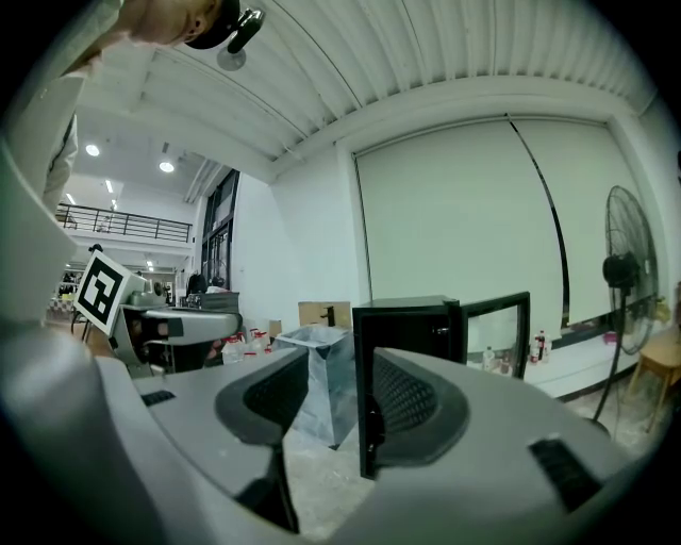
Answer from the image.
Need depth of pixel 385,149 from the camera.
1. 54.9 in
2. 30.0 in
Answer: 1
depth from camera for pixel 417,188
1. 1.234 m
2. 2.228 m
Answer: 1
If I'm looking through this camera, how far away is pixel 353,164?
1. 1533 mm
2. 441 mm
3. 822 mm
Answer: 1
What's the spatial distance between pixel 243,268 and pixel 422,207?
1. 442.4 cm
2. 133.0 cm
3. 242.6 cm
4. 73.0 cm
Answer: 3
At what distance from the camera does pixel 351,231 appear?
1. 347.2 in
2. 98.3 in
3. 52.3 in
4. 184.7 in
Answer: 3
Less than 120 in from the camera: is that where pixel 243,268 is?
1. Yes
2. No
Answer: 1
